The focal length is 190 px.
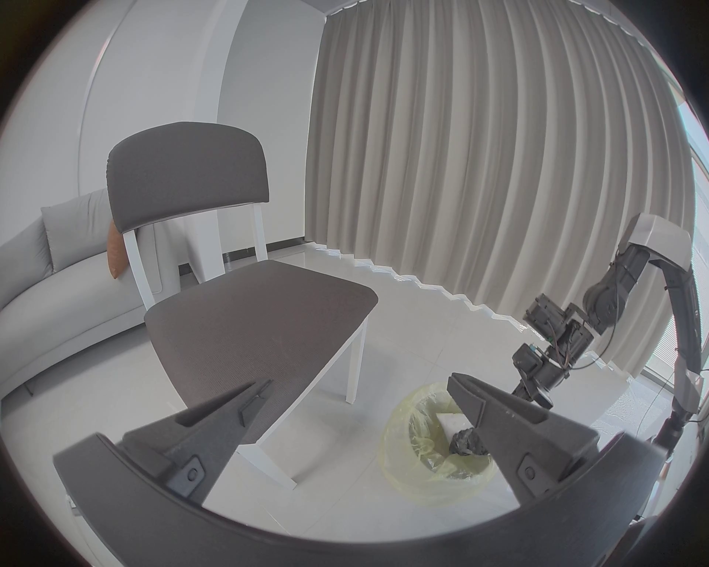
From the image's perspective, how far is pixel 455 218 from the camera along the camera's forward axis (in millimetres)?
1212

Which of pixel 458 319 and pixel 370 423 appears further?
pixel 458 319

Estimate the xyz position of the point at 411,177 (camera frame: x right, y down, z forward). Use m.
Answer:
(0.428, -0.785, 1.261)

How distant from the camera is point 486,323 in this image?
1086mm

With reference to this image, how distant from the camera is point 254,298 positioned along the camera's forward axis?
351 mm

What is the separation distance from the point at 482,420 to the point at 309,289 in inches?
14.90

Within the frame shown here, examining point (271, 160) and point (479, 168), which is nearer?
point (479, 168)

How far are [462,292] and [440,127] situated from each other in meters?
1.214

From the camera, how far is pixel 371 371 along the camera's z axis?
0.740 meters

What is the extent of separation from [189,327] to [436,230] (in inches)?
55.23

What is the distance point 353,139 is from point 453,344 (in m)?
1.727

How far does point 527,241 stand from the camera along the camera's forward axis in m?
0.907

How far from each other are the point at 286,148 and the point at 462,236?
1.783m

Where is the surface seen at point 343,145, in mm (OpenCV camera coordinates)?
(-92, -1271, 1517)

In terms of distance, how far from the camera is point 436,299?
1324mm

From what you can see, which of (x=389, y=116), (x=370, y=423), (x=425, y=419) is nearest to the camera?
(x=425, y=419)

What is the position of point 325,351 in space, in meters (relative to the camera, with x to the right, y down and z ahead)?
(-0.039, 0.095, 0.261)

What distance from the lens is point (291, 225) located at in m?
1.990

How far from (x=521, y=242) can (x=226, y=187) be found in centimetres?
146.1

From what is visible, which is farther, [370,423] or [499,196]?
[499,196]

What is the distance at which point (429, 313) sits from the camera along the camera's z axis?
1153mm

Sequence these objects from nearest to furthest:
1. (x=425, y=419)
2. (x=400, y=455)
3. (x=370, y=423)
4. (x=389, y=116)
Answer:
1. (x=400, y=455)
2. (x=425, y=419)
3. (x=370, y=423)
4. (x=389, y=116)

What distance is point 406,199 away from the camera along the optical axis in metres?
1.360
